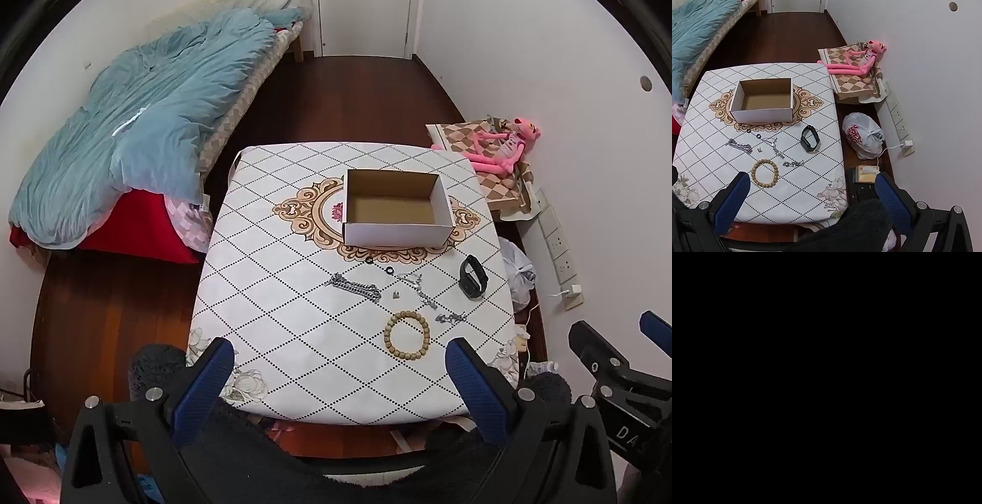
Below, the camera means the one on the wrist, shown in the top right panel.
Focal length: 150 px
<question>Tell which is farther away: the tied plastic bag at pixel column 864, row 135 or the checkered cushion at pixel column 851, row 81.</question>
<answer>That would be the checkered cushion.</answer>
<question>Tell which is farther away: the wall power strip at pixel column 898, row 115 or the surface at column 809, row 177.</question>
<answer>That would be the wall power strip at pixel column 898, row 115.</answer>
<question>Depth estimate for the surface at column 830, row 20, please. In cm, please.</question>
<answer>Approximately 177.8 cm.</answer>
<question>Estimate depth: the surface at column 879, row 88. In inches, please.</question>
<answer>33.8 in, roughly.</answer>
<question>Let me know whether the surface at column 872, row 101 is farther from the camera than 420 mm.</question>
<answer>yes</answer>
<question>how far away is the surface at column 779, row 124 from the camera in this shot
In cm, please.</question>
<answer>About 42.8 cm from the camera.</answer>
